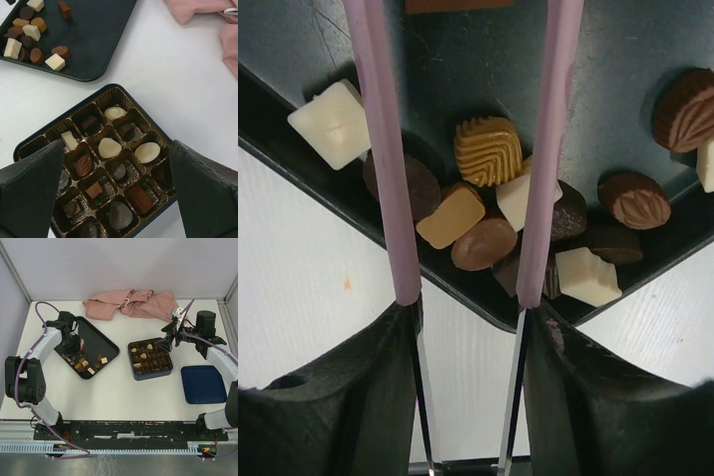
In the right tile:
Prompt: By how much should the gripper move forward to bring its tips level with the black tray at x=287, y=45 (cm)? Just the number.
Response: 8.0

